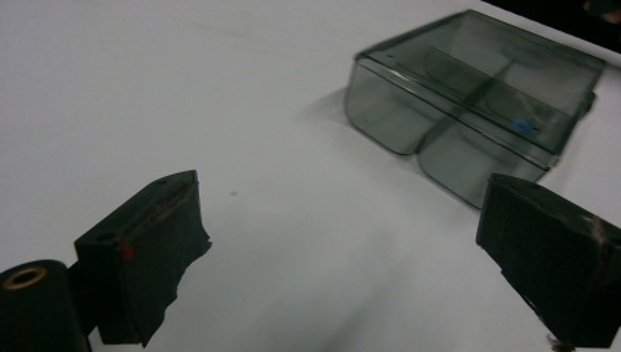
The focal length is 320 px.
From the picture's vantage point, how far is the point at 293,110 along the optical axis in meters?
0.23

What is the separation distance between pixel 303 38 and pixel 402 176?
0.19m

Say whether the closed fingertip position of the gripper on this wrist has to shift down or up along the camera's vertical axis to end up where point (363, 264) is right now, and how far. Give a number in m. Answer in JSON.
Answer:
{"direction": "down", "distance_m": 0.035}

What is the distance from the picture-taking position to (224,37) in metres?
0.29

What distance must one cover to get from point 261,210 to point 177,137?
0.07m

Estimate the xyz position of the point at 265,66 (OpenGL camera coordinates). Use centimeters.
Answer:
(-3.7, 9.1, -26.4)

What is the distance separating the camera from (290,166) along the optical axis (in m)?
0.19

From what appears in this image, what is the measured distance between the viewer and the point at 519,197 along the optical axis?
78 mm

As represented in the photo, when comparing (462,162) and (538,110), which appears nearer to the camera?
(462,162)

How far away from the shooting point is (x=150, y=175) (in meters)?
0.17

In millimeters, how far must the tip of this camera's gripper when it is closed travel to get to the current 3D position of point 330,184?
73

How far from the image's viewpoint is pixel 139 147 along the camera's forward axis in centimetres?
18.3

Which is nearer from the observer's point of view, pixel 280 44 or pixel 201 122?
pixel 201 122

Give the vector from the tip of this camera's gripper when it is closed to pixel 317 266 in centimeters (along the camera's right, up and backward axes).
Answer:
(-0.7, -3.5, -3.6)

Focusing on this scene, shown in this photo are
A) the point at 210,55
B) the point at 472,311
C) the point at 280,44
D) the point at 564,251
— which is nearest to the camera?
the point at 564,251

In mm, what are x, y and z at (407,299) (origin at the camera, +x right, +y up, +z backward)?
(45, -57, -145)

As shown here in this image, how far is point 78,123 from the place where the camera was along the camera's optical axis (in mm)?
188

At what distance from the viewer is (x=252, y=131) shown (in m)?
0.21

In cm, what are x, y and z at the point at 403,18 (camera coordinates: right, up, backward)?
(11.6, 19.7, -39.4)

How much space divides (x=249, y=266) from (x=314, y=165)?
7.6 cm

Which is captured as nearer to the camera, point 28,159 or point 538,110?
point 28,159

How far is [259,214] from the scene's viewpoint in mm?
164

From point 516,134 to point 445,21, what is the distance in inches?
6.33

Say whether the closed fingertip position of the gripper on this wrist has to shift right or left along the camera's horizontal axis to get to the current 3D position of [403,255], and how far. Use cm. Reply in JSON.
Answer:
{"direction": "right", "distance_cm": 3.7}

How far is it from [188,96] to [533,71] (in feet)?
0.97

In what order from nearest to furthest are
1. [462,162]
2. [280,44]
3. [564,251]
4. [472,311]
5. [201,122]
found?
[564,251], [472,311], [462,162], [201,122], [280,44]

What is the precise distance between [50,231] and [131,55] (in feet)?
0.53
